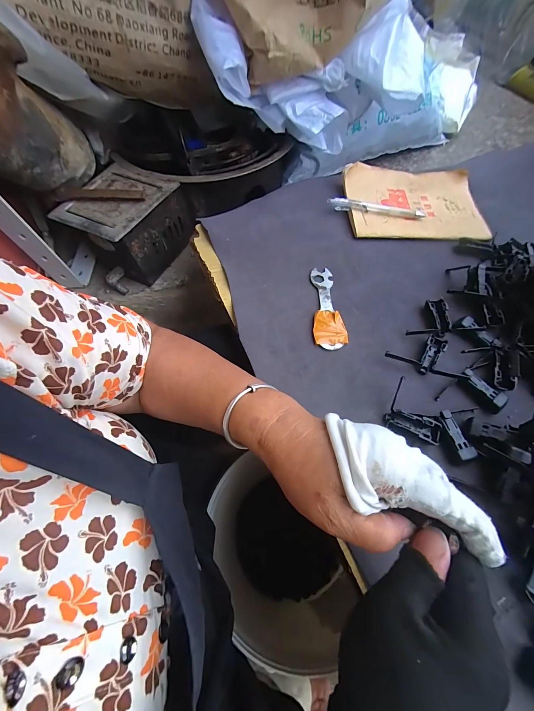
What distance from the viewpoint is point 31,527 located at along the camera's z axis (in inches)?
6.17

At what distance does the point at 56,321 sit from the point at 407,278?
38.5cm

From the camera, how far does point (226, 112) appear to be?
49.2cm

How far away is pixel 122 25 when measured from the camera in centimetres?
32.8

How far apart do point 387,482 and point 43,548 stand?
0.193m

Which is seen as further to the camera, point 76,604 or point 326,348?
point 326,348

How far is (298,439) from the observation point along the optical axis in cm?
18.9

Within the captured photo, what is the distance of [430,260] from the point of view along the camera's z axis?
398 mm

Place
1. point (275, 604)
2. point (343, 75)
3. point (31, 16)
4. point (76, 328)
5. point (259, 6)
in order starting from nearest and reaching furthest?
point (76, 328)
point (31, 16)
point (259, 6)
point (343, 75)
point (275, 604)

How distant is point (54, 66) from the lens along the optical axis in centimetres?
31.5

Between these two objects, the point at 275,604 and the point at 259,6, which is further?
the point at 275,604

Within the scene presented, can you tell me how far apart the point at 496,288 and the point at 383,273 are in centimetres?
13.1

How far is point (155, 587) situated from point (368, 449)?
0.626 feet

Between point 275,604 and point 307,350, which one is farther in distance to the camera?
point 275,604

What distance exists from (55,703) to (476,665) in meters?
0.205

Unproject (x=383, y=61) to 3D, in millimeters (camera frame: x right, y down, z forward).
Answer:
(171, -429, 417)

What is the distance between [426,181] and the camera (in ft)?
1.538

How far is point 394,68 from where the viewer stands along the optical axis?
427 mm

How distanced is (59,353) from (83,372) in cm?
2.6

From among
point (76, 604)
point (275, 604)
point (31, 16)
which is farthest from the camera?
point (275, 604)

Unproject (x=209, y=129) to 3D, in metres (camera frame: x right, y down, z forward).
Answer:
(-0.101, -0.406, 0.522)

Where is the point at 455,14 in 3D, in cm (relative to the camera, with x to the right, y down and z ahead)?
(70.0, -126.2, 104.6)

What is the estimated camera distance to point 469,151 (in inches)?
27.23
